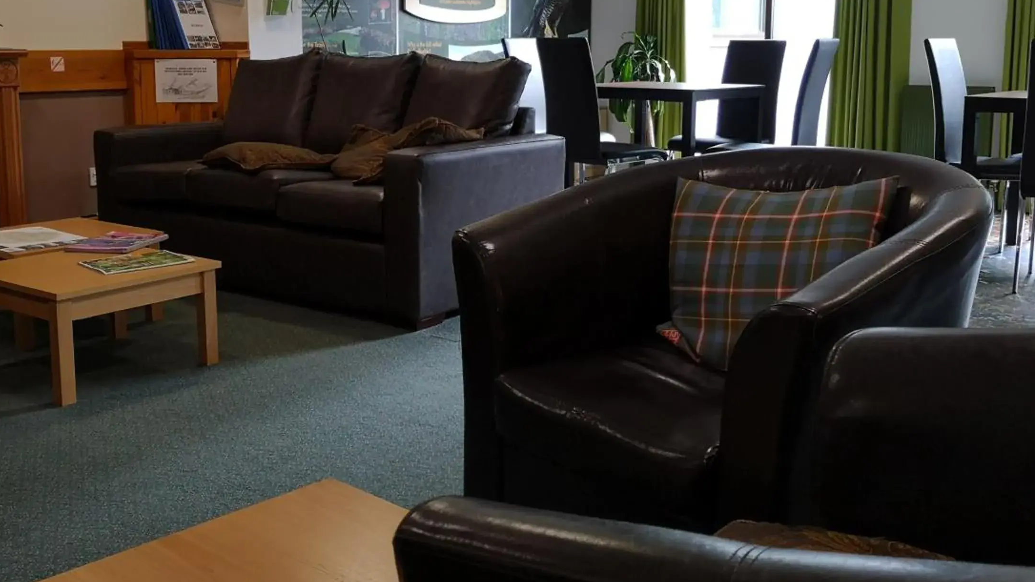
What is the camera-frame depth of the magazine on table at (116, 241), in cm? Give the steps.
Edges: (71, 243), (162, 242)
Physical size across the view ~ 29.2 cm
Size in pixels = sqrt((162 - 71)**2 + (243 - 242)**2) = 91 px
Focal length ~ 1080 px
Distance = focal length * physical size / size in pixels = 1080 * 29.2 / 91 = 346.5 cm
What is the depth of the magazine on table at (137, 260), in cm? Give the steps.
Edges: (86, 268), (184, 254)
Physical size across the view ~ 29.8 cm
Size in pixels = sqrt((184 - 86)**2 + (268 - 254)**2) = 99 px
Distance = focal length * physical size / size in pixels = 1080 * 29.8 / 99 = 325.1 cm
